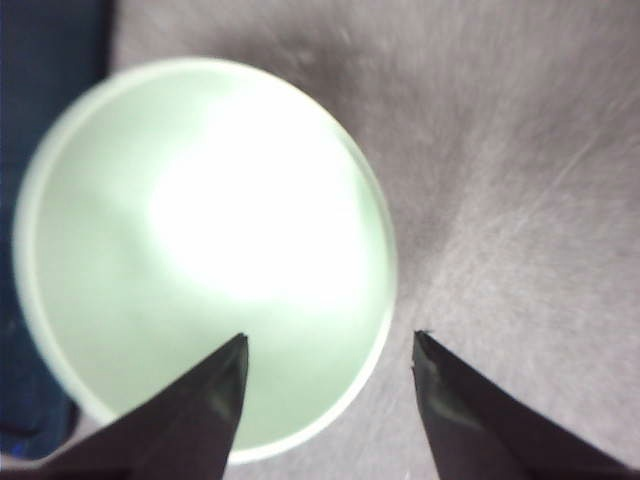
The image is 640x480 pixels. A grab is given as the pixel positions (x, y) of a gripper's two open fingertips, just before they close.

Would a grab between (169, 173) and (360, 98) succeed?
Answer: No

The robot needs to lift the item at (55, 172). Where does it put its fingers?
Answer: [[242, 240], [279, 27]]

